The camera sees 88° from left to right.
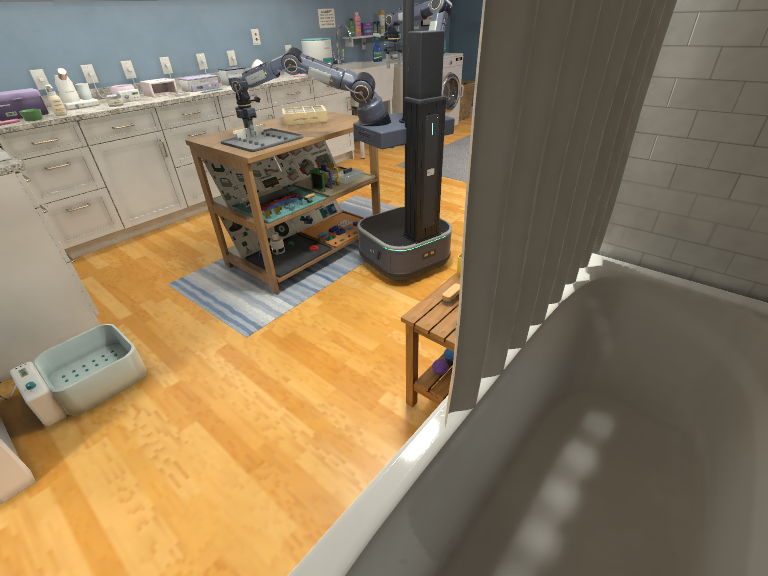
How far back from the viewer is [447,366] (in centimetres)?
151.7

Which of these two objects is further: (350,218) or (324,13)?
(324,13)

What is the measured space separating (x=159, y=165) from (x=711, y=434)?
11.033 feet

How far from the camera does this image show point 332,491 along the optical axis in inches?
52.26

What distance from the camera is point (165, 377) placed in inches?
70.03

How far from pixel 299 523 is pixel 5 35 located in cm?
324.6

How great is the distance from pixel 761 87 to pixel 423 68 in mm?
1166

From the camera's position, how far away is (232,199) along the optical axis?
7.406 feet

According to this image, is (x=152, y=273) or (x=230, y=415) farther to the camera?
(x=152, y=273)

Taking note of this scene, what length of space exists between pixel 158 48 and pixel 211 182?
3.404 feet

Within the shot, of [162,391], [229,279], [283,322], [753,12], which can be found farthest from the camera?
[229,279]

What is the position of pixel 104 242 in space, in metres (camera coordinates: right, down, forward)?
(-1.971, -0.321, 2.822)

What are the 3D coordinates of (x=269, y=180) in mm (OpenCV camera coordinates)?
(-692, -649, 2418)

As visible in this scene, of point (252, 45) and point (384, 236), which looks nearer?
point (384, 236)

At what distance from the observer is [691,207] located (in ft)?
3.980

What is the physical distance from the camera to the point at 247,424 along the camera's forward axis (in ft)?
5.111

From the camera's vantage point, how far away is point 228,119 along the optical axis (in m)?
3.124

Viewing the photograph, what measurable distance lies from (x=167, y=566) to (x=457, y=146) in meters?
4.442

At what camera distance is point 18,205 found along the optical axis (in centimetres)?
162.7

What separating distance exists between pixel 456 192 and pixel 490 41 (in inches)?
120.54

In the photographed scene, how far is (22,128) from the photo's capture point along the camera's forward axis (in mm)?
2234

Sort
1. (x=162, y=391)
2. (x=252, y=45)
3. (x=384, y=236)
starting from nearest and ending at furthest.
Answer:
(x=162, y=391) < (x=384, y=236) < (x=252, y=45)

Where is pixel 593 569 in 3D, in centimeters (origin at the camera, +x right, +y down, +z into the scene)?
(53.0, 71.2, 101.2)
